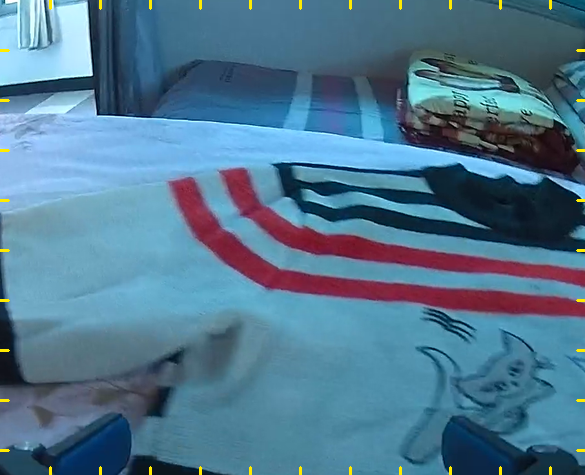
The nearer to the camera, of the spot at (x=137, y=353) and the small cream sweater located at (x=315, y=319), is the spot at (x=137, y=353).
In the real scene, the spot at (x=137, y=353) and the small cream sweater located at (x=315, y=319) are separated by 8.9 centimetres, point to point.
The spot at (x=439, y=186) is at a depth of 36.8 centimetres.
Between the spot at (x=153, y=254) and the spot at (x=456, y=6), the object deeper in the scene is the spot at (x=456, y=6).
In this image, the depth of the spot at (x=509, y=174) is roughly 42.0 centimetres.
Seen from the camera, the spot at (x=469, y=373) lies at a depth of 21.5 centimetres.
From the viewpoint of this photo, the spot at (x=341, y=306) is 24.7 centimetres away.
